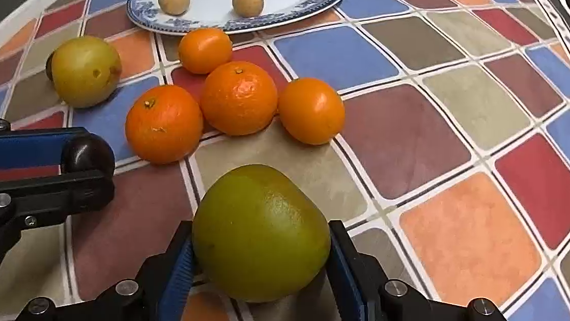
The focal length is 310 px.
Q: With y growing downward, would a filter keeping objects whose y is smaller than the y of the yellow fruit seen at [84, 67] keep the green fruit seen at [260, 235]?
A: no
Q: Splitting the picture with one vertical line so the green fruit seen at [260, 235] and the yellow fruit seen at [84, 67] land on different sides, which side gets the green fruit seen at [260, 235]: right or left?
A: right
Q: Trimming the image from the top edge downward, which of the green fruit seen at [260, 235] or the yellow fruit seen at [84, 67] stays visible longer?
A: the green fruit
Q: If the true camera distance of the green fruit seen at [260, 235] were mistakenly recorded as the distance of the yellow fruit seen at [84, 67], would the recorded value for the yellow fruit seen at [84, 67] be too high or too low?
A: too low
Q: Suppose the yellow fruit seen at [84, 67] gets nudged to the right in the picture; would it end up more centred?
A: yes
